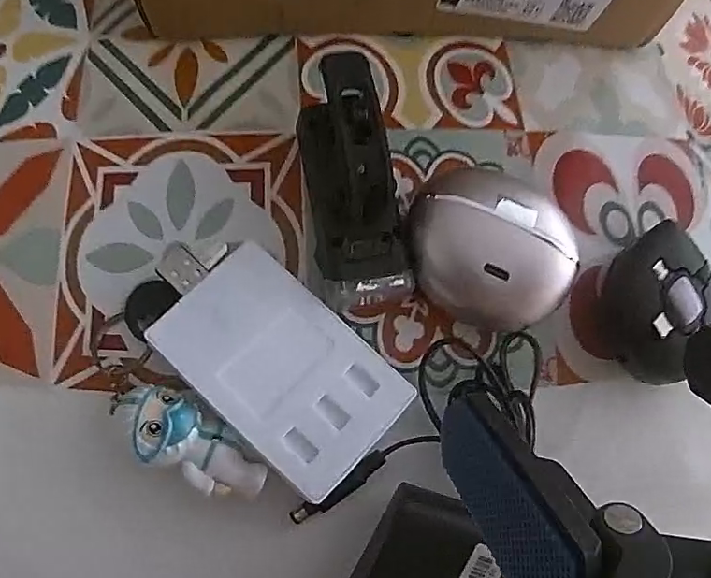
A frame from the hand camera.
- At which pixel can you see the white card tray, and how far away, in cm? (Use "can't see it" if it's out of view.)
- (280, 378), 17.1 cm
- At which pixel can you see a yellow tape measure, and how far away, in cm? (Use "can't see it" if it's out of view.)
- can't see it
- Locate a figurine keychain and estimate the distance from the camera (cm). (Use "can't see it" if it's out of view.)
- (189, 437), 16.0 cm
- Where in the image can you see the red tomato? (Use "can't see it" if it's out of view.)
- can't see it
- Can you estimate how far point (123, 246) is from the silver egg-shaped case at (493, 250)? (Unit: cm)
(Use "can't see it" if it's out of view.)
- 12.7 cm
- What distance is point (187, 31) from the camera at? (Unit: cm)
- 20.5 cm
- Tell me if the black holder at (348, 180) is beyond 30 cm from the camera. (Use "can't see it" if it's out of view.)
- No
